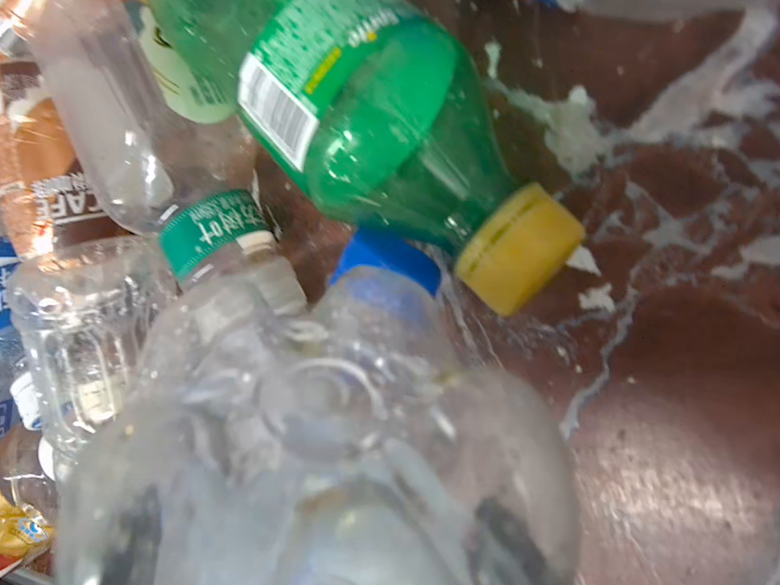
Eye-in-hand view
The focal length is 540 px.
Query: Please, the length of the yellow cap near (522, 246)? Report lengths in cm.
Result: 2.8 centimetres.
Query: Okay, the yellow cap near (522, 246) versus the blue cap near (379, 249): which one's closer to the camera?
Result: The yellow cap.
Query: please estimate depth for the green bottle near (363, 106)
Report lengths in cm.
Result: 13.8 centimetres.
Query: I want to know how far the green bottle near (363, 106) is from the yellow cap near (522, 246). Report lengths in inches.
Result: 2.0 inches.
